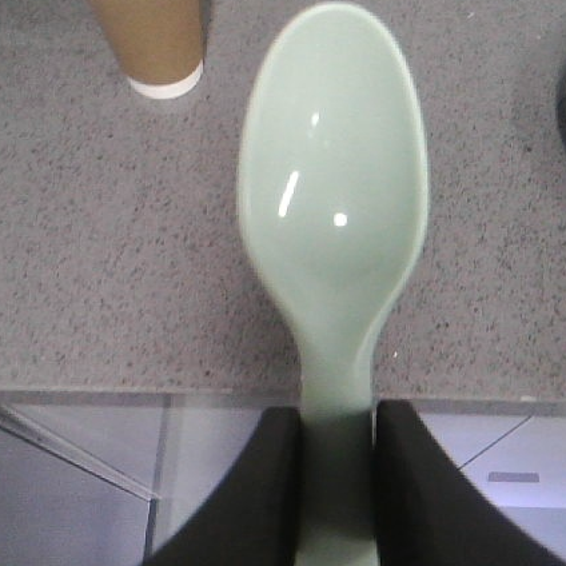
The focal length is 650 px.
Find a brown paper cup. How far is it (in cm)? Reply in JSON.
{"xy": [151, 27], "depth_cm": 42.8}
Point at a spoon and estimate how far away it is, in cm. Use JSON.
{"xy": [331, 158], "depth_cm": 13.4}
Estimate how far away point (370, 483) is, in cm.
11.1
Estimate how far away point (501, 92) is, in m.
0.51
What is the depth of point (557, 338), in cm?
42.9
